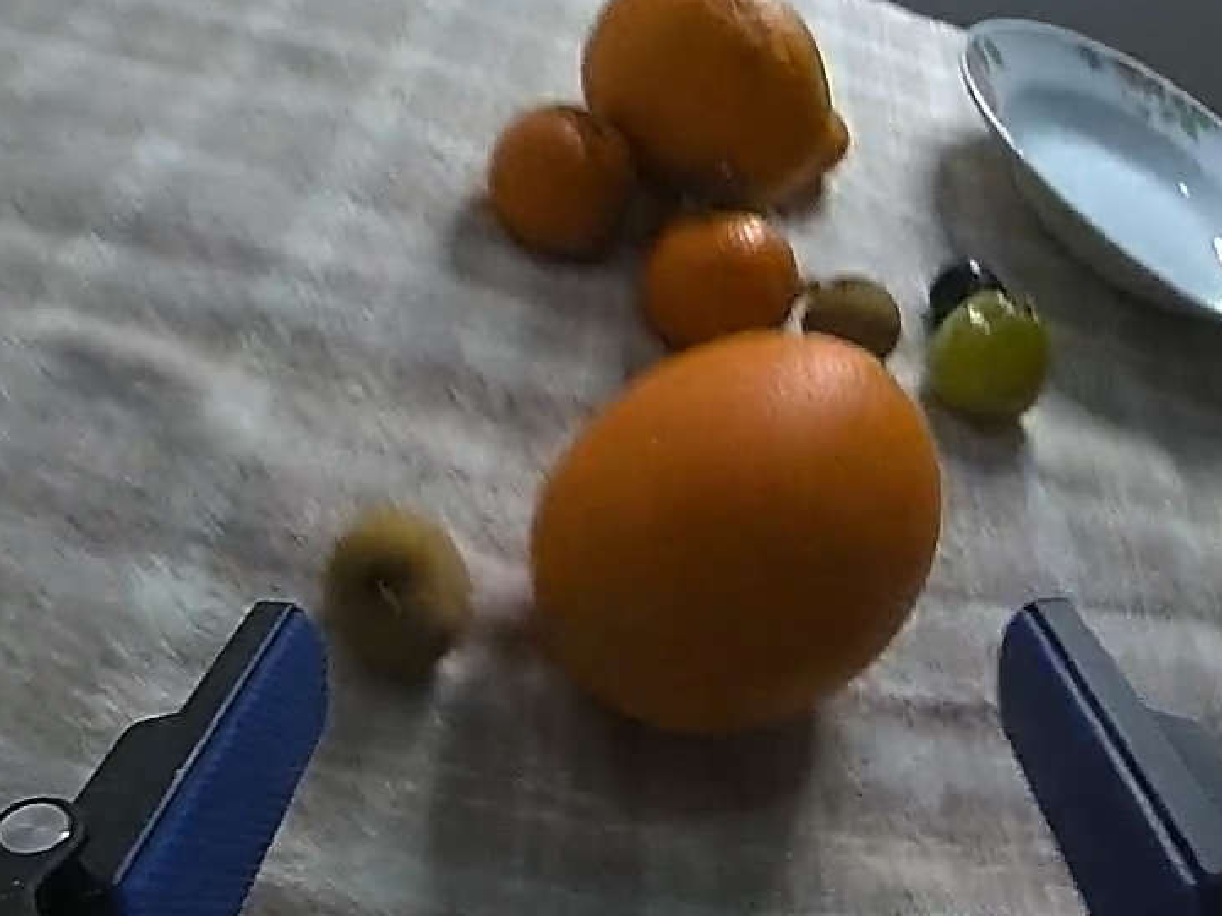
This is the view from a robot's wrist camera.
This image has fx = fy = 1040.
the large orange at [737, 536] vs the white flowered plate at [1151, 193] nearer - The large orange.
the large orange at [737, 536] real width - 2.9 in.
